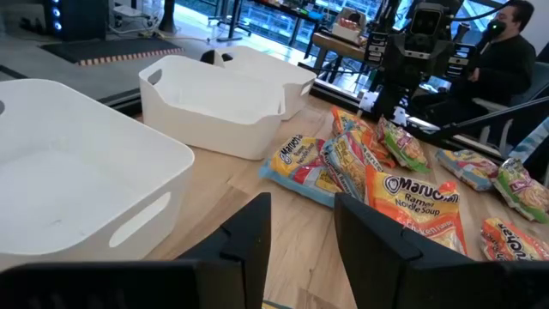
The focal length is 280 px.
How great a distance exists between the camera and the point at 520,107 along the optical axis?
60.9 cm

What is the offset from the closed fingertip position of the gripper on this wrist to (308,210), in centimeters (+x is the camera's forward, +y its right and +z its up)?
(23.7, 2.9, -4.7)

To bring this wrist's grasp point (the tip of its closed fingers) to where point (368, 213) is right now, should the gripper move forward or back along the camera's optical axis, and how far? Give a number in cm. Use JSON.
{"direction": "back", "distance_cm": 2.4}

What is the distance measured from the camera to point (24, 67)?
2000mm

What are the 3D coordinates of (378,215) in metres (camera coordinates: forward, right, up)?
(0.084, 0.031, -0.017)

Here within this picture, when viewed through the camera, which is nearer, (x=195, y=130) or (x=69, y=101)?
(x=69, y=101)

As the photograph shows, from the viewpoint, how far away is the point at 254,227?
75mm

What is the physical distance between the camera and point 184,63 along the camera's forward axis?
0.45m

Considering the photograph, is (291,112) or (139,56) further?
(139,56)

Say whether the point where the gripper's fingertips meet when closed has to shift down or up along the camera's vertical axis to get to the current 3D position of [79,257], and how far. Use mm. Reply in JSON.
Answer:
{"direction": "down", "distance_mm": 39}

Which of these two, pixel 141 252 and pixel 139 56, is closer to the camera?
pixel 141 252

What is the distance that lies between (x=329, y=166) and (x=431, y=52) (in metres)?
0.32

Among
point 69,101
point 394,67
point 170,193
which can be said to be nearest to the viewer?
point 170,193

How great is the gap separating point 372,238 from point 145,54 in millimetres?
3399

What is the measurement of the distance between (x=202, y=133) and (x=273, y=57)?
1.122 feet

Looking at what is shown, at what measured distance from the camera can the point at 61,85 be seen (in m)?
0.27

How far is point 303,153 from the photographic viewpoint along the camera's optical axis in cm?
40.0

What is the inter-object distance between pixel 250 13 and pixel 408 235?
16.893 feet

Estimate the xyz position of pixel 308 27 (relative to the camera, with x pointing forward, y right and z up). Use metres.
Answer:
(4.365, 0.494, 2.051)

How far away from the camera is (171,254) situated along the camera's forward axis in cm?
24.3

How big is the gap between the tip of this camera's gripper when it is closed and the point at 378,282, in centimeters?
4.4

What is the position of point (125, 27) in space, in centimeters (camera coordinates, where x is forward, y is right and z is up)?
(340.5, -187.6, 162.1)

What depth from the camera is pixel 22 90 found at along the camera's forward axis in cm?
26.2

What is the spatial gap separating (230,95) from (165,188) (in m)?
0.29

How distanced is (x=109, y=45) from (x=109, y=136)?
3276 mm

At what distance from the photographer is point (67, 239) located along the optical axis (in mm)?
224

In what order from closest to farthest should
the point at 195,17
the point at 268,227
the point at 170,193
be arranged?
the point at 268,227 < the point at 170,193 < the point at 195,17
